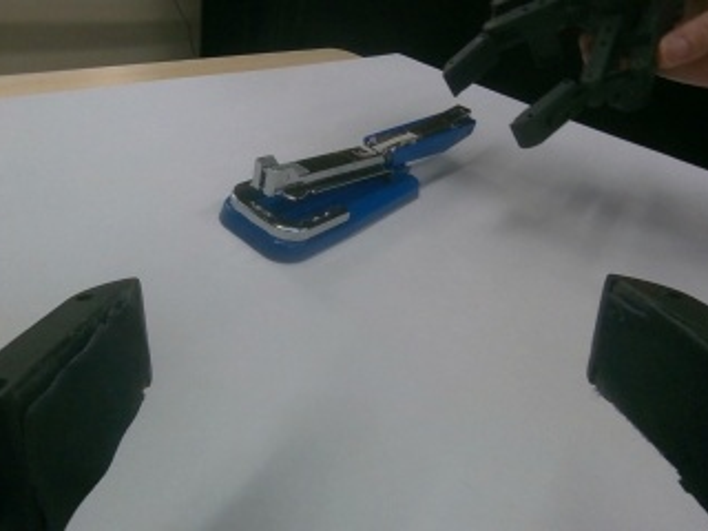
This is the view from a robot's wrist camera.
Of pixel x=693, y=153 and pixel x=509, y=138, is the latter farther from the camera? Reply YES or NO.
NO
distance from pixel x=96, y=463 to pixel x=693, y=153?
about 801 mm
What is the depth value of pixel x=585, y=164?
about 456 mm
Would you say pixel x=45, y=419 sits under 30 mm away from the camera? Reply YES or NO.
NO
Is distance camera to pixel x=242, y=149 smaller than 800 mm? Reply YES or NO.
YES
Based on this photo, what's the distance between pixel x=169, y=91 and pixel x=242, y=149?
about 106 mm
